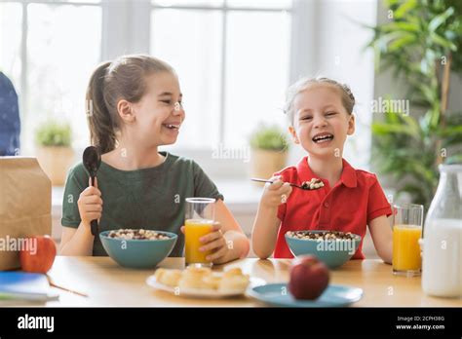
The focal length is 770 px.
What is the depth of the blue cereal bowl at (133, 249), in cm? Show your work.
Edges: (100, 239), (177, 239)
Physical span ≈ 16.4 cm
Span in the image = 177 − 100 = 77 px
Depth = focal length × physical span / span in the image = 770 × 16.4 / 77 = 164.0 cm
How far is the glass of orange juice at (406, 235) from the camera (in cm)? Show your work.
Edges: (409, 203), (407, 275)
Physical span ≈ 15.5 cm
Span in the image = √((409 − 407)² + (275 − 203)²) = 72 px
Depth = focal length × physical span / span in the image = 770 × 15.5 / 72 = 165.8 cm
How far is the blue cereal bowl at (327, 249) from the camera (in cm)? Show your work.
Edges: (284, 239), (360, 245)
Physical span ≈ 16.6 cm
Span in the image = √((360 − 284)² + (245 − 239)²) = 76 px
Depth = focal length × physical span / span in the image = 770 × 16.6 / 76 = 168.2 cm
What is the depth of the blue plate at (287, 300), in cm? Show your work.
Edges: (247, 293), (362, 296)
Physical span ≈ 20.9 cm
Span in the image = √((362 − 247)² + (296 − 293)²) = 115 px
Depth = focal length × physical span / span in the image = 770 × 20.9 / 115 = 139.9 cm
